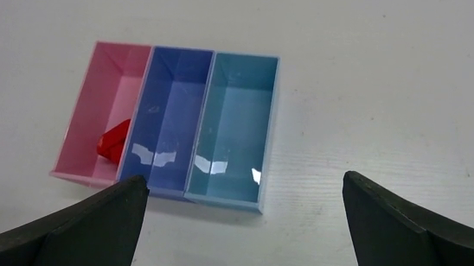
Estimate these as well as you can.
- If the gripper is at the image centre, which way, right or left, must it move in the image to get away from the pink bin at (112, 82)?
- right
- Going by the picture, should the pink bin at (112, 82) be shifted right or left to make it more off-centre?
- left
